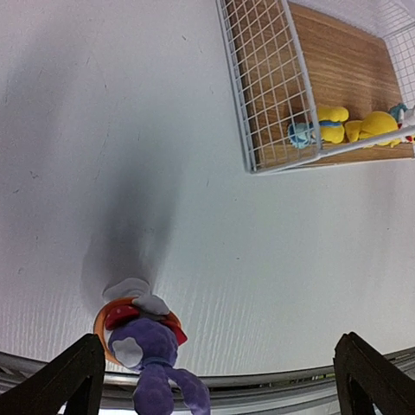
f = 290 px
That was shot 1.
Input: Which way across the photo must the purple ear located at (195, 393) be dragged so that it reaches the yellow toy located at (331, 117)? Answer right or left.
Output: right
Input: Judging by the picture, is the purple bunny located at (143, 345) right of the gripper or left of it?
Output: left
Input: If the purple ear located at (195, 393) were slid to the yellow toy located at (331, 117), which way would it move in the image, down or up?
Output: up
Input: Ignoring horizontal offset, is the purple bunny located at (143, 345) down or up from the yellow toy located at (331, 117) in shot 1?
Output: down
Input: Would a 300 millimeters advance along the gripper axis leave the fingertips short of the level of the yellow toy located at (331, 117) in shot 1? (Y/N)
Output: N
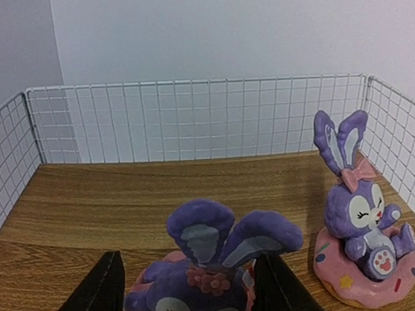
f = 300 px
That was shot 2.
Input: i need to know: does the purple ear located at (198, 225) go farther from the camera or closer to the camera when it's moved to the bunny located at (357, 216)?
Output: farther
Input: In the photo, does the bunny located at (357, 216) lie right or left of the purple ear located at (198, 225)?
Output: right
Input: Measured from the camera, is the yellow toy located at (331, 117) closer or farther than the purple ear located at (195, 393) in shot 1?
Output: farther
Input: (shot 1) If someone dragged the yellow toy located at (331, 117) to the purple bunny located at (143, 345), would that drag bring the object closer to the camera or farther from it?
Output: closer
